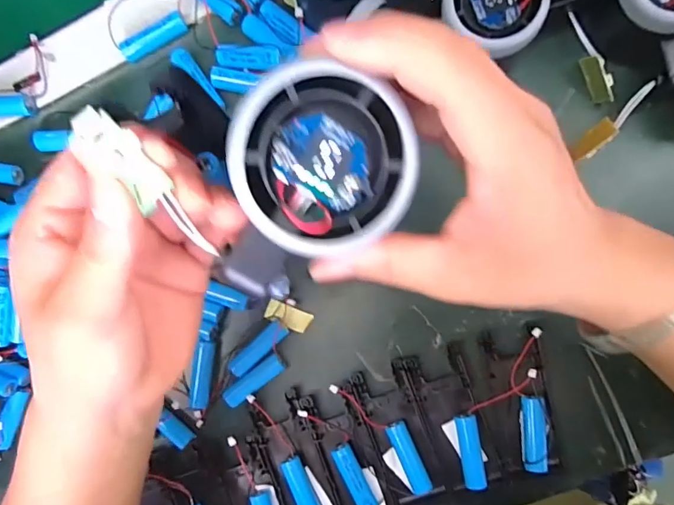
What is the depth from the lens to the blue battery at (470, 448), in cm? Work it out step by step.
Edge pixels: (464, 415), (477, 491)
True span across the view ~ 5.3 cm
Span in pixels = sqrt((477 - 464)**2 + (491 - 415)**2) = 77 px
Focal length ~ 470 px
Depth = focal length * true span / span in pixels = 470 * 5.3 / 77 = 32.4 cm
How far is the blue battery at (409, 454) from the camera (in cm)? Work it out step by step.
Edge pixels: (393, 422), (425, 494)
True span across the view ~ 5.5 cm
Span in pixels = sqrt((425 - 393)**2 + (494 - 422)**2) = 79 px
Depth = focal length * true span / span in pixels = 470 * 5.5 / 79 = 32.7 cm
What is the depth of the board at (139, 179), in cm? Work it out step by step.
Edge pixels: (71, 124), (220, 250)
True span across the view ~ 6.3 cm
Span in pixels = sqrt((220 - 71)**2 + (250 - 124)**2) = 195 px
Depth = focal length * true span / span in pixels = 470 * 6.3 / 195 = 15.2 cm
